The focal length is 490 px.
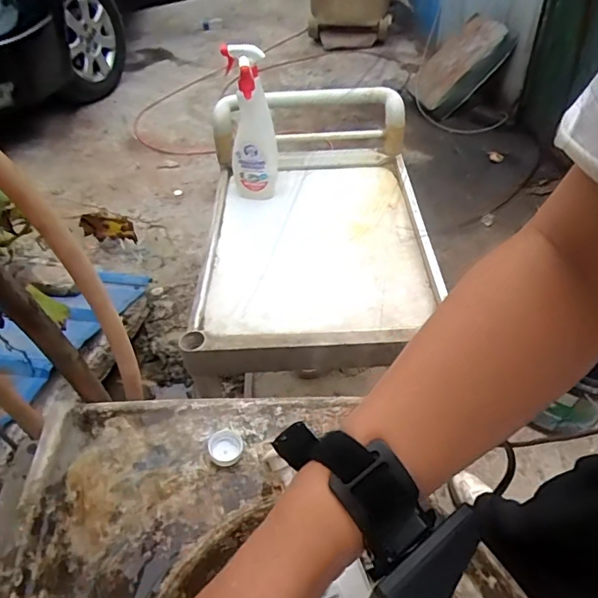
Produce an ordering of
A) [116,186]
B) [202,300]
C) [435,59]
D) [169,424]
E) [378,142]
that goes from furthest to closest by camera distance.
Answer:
[435,59] > [116,186] > [378,142] > [202,300] > [169,424]

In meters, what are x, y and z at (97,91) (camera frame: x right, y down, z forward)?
(-1.034, -1.063, 2.492)

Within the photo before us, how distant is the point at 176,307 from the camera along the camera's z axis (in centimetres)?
164.5

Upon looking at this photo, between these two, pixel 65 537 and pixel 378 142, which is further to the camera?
pixel 378 142

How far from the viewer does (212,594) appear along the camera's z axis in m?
0.230

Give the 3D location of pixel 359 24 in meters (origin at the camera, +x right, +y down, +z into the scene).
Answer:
(0.308, -1.411, 2.495)

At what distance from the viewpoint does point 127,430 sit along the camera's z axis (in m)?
0.467

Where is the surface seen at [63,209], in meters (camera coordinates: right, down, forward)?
(-0.946, -0.358, 1.949)

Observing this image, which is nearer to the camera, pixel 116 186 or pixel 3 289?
pixel 3 289

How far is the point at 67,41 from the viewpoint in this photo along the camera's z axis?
2.119 meters

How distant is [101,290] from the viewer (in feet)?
1.641

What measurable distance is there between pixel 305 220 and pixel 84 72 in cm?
188.9

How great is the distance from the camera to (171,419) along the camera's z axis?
1.572 feet

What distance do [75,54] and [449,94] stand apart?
1711 mm

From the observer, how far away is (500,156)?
7.069 ft

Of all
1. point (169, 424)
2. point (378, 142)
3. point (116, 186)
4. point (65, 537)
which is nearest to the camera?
point (65, 537)

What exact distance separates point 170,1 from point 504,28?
4.767 feet

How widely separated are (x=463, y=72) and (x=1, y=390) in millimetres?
2227

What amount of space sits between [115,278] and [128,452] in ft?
4.081

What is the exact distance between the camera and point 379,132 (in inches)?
44.14

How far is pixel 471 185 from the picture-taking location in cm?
201.7

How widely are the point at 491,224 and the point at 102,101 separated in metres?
1.870

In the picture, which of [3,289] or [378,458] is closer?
[378,458]
